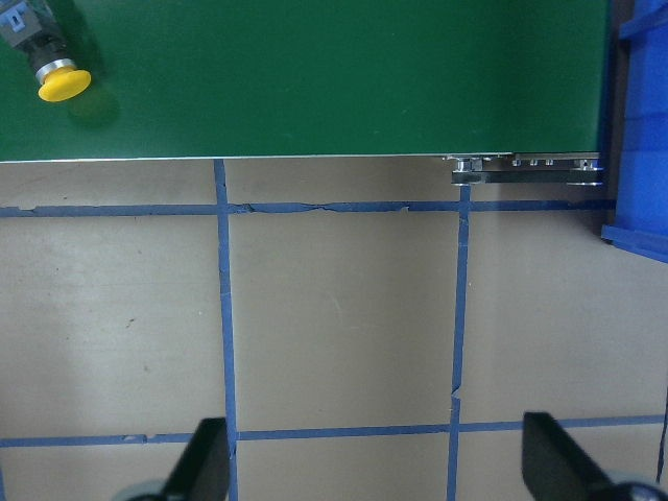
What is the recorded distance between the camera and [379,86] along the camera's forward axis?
15.19 inches

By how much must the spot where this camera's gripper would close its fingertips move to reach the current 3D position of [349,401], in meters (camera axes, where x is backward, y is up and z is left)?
(-0.353, -0.102, -0.002)

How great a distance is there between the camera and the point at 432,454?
1.737 feet

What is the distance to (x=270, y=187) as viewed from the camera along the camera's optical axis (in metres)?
0.468

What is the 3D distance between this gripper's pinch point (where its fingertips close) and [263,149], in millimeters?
276

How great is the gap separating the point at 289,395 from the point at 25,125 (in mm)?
341

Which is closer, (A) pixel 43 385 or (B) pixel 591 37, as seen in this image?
(B) pixel 591 37

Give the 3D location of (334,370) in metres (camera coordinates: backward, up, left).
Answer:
(-0.506, -0.124, 0.002)

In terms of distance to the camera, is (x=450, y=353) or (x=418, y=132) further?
(x=450, y=353)

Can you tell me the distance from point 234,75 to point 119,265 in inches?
8.75

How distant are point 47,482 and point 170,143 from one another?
396 mm

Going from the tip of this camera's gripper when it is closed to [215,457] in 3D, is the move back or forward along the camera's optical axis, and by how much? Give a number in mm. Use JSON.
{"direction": "back", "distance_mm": 30}

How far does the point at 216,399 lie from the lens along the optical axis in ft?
1.655

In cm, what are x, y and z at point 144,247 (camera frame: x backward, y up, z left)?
(-47.2, 0.3, 18.6)

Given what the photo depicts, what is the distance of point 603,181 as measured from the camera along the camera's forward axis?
0.485 metres

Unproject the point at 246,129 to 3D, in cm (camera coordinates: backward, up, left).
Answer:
(-38.5, 9.6, 7.1)

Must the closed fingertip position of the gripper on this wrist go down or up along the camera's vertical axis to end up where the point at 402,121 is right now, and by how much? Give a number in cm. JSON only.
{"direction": "up", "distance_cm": 16.2}

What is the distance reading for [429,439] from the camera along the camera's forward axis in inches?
20.71

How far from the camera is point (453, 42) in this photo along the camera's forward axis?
1.257ft

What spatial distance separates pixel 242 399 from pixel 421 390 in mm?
188

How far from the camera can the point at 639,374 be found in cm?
52.6

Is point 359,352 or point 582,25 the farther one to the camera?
point 359,352

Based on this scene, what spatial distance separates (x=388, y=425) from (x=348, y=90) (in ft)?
1.134

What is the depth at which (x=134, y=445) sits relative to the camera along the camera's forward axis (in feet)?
1.669

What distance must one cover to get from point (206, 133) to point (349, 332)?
0.790ft
